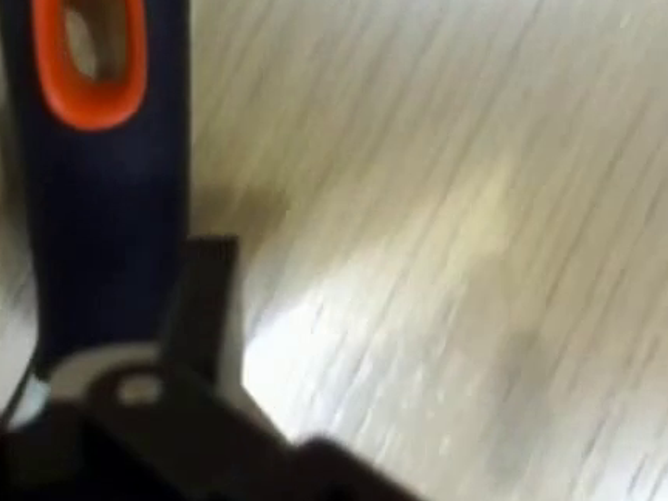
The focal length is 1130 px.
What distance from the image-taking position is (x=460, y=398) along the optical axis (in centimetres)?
27.6

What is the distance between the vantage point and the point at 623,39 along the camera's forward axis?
26.3 centimetres

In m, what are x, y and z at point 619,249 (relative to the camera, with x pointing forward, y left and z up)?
(0.273, -0.068, 0.000)

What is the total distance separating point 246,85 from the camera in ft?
0.839

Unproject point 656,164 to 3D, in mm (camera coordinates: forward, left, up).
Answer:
(270, -77, 21)

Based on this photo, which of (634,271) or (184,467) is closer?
(184,467)

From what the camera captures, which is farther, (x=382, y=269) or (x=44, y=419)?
(x=382, y=269)

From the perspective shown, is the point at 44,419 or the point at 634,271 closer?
the point at 44,419

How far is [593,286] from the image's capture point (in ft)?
0.899

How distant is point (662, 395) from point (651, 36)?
87 mm

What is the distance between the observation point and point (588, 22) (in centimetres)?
26.2

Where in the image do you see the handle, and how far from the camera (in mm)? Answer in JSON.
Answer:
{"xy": [107, 195], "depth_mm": 203}

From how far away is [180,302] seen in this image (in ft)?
0.447

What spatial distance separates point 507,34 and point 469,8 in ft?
0.036

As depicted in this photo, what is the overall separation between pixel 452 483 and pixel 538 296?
0.050 metres

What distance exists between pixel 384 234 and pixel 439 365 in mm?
35

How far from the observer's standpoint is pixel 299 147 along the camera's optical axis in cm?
26.0

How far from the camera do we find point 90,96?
0.196 meters
